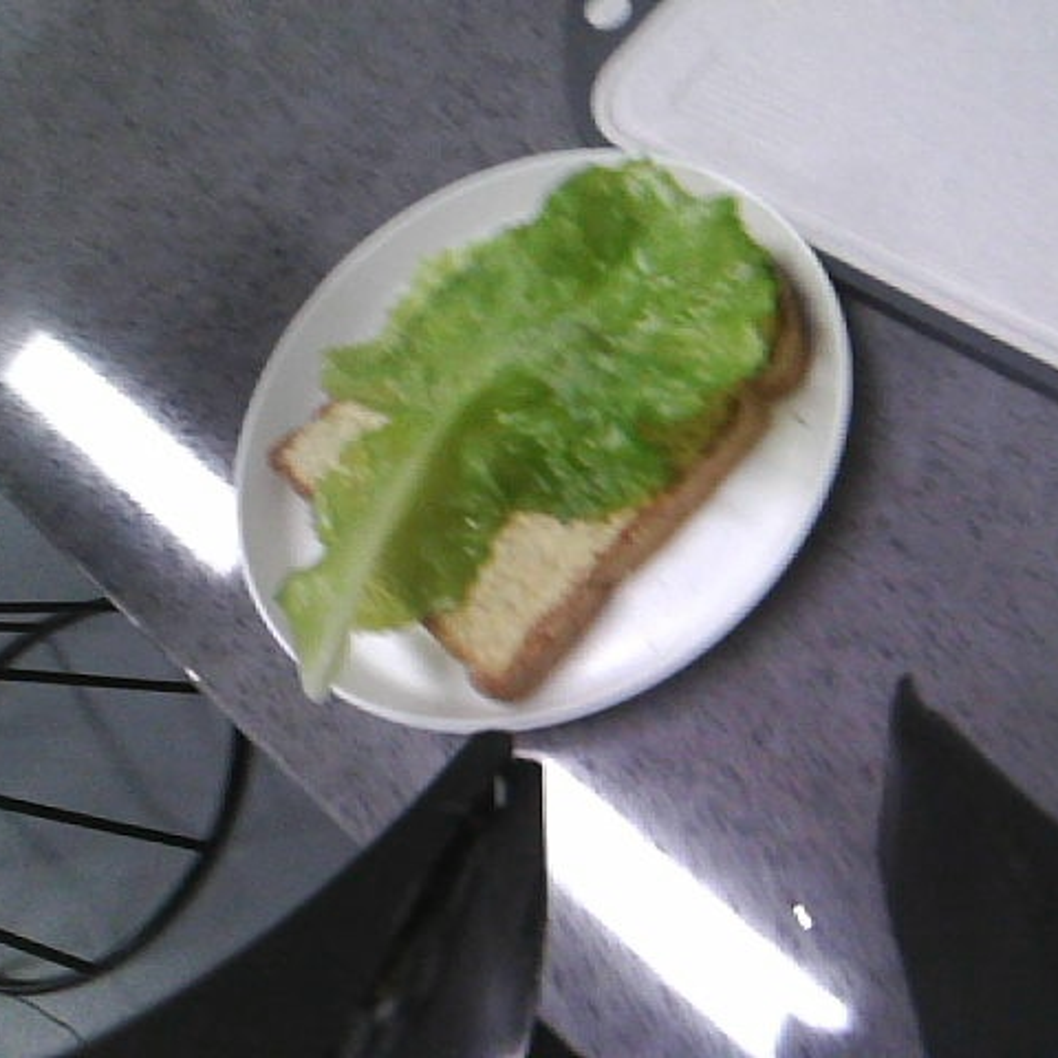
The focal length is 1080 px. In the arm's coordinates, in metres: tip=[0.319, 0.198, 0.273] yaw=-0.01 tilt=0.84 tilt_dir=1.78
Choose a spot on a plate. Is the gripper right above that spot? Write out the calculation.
Plate: at (732, 549)
Where the gripper would land: (877, 926)
Error right in the picture ≈ -0.028 m
Error up in the picture ≈ 0.094 m
Picture right, in the arm's axes = (cos(yaw), sin(yaw)) = (cos(-0.01), sin(-0.01)) = (1.000, -0.010)
Picture up, in the arm's axes = (-sin(yaw), cos(yaw)) = (0.010, 1.000)
Move = error right × picture right + error up × picture up = -0.028 × (1.000, -0.010) + 0.094 × (0.010, 1.000) = (-0.027, 0.094) m
New position = tip + move = (0.319, 0.198) + (-0.027, 0.094) = (0.292, 0.292) m
Length of the move = √((-0.027)² + 0.094²) = 0.098 m
Lined up (within 0.02 m)? 0.098 ≥ 0.02, so no
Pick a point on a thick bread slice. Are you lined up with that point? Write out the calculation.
Thick bread slice: at (552, 571)
Where the gripper would land: (877, 926)
Error right in the picture ≈ -0.073 m
Error up in the picture ≈ 0.086 m
Picture right, in the arm's axes = (cos(yaw), sin(yaw)) = (cos(-0.01), sin(-0.01)) = (1.000, -0.010)
Picture up, in the arm's axes = (-sin(yaw), cos(yaw)) = (0.010, 1.000)
Move = error right × picture right + error up × picture up = -0.073 × (1.000, -0.010) + 0.086 × (0.010, 1.000) = (-0.072, 0.087) m
New position = tip + move = (0.319, 0.198) + (-0.072, 0.087) = (0.247, 0.285) m
Length of the move = √((-0.072)² + 0.087²) = 0.113 m
Lined up (within 0.02 m)? 0.113 ≥ 0.02, so no
